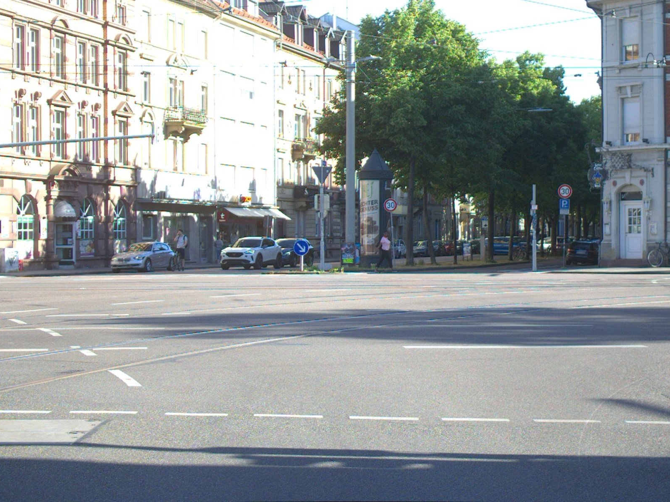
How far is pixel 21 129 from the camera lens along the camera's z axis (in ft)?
210

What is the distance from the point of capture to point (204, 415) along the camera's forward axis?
10.9 m

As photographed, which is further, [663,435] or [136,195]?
[136,195]

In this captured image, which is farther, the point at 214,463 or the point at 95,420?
the point at 95,420

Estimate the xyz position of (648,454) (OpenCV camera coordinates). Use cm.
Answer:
(208, 135, 950)

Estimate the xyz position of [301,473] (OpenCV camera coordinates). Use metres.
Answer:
(-0.20, 1.32, 8.55)

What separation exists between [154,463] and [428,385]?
15.7 feet

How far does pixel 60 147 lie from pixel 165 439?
59.6 metres

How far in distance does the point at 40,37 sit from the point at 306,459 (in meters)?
59.6

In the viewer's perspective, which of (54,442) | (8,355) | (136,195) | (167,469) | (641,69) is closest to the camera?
(167,469)

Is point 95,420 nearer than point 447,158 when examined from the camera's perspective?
Yes

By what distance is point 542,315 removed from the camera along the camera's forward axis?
2245cm

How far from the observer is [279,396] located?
476 inches

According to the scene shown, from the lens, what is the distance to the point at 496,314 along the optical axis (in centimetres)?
2265

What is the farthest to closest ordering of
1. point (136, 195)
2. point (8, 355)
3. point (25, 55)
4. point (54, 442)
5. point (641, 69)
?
point (136, 195) > point (25, 55) > point (641, 69) > point (8, 355) > point (54, 442)

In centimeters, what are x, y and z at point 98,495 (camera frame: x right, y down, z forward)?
(-129, 132, 782)

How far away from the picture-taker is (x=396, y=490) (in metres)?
8.18

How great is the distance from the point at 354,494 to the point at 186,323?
1257cm

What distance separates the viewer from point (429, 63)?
68415mm

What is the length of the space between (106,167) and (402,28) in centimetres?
1654

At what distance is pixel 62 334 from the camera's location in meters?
18.5

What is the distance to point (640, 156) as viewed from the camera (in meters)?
58.6

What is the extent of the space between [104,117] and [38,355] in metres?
57.7
